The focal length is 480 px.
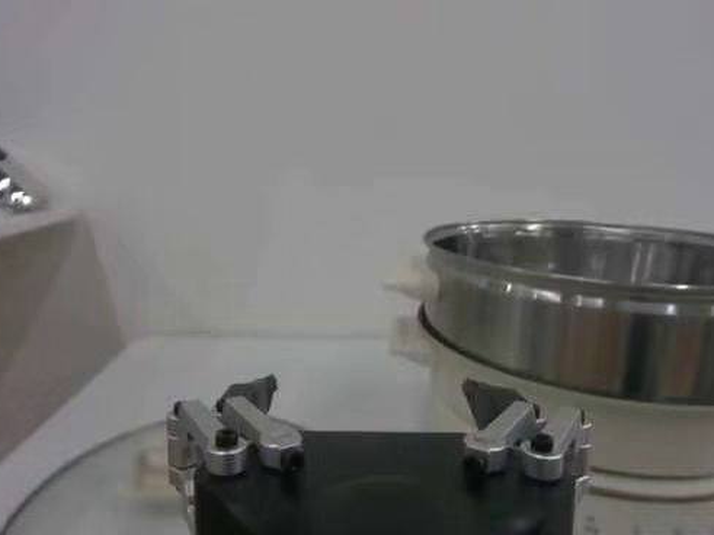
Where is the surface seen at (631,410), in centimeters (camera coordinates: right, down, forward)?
(16.1, 8.4, 28.0)

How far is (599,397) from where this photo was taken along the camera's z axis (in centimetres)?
28.3

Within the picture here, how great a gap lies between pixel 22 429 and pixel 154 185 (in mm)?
498

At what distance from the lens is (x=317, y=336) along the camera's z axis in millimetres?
773

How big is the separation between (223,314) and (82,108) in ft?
1.22

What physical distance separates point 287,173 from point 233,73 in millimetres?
160

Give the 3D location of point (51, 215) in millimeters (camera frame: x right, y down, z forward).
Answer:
(-448, -75, 691)

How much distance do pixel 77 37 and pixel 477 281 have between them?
68.3 centimetres

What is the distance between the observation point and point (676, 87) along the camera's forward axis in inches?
26.92

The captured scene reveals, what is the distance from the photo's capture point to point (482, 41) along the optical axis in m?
0.68

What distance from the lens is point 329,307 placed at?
76.8 cm

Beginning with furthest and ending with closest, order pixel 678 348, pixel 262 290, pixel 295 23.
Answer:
pixel 262 290 > pixel 295 23 > pixel 678 348

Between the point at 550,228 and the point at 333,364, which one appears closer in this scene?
the point at 550,228

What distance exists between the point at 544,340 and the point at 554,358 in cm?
1.2

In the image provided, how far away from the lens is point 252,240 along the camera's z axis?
742mm

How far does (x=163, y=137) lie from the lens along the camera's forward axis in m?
0.71

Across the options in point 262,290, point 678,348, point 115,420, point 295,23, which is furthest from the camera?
point 262,290

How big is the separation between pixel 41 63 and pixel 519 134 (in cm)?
70.4

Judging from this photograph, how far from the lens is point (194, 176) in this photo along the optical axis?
71.9 centimetres

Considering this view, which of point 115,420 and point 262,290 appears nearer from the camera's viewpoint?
point 115,420

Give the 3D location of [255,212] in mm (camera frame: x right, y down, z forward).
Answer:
(-156, -83, 732)

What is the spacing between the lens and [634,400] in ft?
0.91
